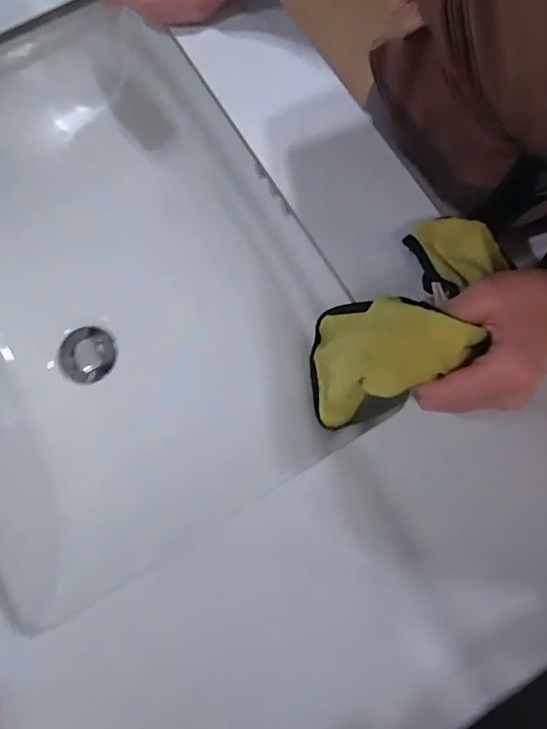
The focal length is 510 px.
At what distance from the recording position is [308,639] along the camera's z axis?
0.34 m

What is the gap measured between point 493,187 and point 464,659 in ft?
1.36

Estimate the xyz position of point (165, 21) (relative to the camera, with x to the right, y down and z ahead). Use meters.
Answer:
(-0.087, -0.284, 0.442)

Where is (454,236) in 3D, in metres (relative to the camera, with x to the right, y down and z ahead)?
(0.133, -0.093, 0.366)

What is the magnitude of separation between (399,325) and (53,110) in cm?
39.4

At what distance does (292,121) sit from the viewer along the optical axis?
415 mm

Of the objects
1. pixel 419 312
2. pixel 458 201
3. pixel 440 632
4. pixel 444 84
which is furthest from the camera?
pixel 458 201

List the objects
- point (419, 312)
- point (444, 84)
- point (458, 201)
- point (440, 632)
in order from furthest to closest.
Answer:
point (458, 201)
point (444, 84)
point (440, 632)
point (419, 312)

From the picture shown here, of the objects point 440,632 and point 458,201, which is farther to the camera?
point 458,201

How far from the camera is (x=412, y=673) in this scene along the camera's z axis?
314 millimetres

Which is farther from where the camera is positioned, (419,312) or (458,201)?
(458,201)

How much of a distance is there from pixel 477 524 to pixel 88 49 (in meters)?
0.52

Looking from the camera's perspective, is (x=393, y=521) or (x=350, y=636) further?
(x=393, y=521)

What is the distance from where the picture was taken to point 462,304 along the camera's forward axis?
0.970 feet

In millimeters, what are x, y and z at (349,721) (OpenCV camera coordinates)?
(48, 219, 304)

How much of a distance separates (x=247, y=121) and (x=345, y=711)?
425mm

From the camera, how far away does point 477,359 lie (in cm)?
28.7

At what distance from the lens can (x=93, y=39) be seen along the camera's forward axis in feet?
1.57

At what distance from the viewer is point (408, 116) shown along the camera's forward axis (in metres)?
0.53

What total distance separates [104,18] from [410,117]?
30.0 cm

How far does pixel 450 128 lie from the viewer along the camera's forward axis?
19.62 inches

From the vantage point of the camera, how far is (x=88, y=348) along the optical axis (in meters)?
0.53

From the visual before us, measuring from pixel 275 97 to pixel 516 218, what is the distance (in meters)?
0.27
